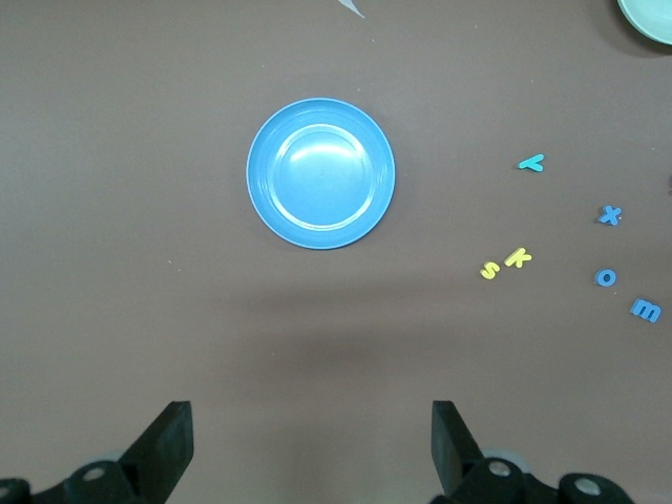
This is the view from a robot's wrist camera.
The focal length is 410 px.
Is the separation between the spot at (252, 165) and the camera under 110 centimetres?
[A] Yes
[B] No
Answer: A
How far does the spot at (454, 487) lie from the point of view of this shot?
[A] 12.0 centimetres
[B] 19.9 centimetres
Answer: A
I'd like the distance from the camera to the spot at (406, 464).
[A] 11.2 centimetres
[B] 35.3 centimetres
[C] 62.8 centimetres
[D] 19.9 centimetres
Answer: C
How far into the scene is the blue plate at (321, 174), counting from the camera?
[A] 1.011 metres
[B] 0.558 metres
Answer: B
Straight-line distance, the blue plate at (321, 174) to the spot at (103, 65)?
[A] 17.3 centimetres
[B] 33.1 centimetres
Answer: B
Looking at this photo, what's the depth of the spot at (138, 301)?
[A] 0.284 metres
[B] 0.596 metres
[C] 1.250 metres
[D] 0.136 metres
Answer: B
